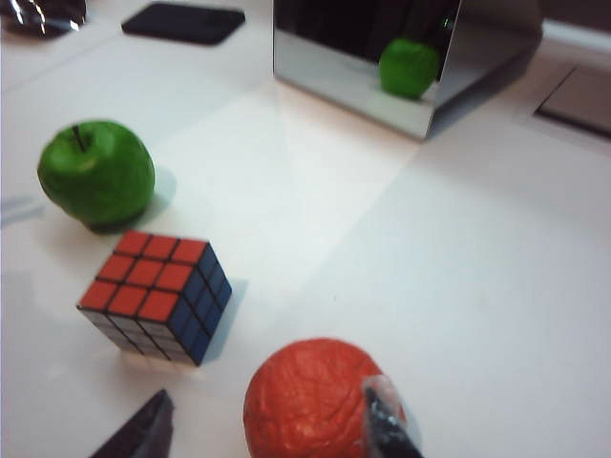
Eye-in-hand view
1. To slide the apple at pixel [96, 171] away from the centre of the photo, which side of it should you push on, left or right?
Right.
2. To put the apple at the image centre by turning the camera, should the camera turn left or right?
Left.
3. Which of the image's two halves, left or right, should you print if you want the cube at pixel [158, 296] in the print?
Left.
